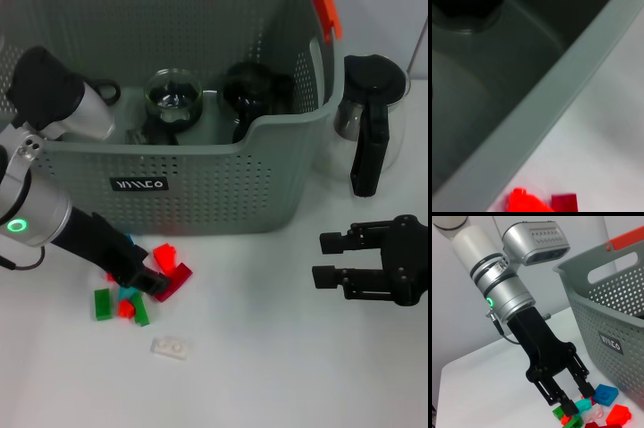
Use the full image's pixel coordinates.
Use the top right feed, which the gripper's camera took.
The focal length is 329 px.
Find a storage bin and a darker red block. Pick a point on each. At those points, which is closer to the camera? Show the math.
Storage bin: at (559, 75), depth ≈ 9.5 cm
Darker red block: at (565, 206), depth ≈ 22.6 cm
Comparison: 9.5 < 22.6
Closer to the camera: storage bin
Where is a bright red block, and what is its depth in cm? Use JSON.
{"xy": [527, 205], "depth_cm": 21.6}
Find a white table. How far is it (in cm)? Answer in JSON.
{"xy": [636, 110], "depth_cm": 28.9}
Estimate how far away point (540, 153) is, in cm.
25.0
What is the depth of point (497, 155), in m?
0.078
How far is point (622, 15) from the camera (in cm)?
11.4
